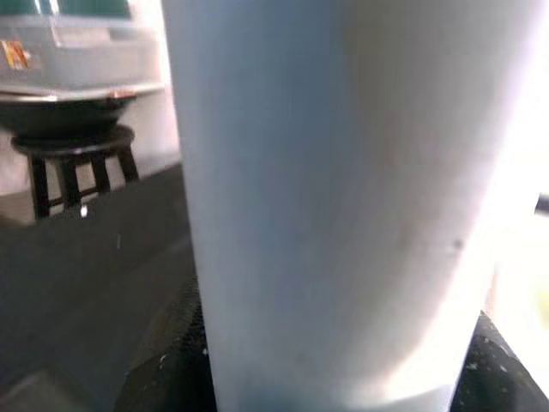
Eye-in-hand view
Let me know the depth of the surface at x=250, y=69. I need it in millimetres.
The estimated depth of the surface at x=250, y=69 from the camera is 48 millimetres.

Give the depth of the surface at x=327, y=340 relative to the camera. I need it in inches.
The surface at x=327, y=340 sits 2.3 inches from the camera.

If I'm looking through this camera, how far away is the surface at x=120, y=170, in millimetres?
The range from the camera to the surface at x=120, y=170 is 850 millimetres.

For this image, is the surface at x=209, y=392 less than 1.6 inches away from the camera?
no

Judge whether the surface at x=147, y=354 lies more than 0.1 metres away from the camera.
no

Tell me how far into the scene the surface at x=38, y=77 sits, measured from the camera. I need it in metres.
The range from the camera to the surface at x=38, y=77 is 0.633 metres.

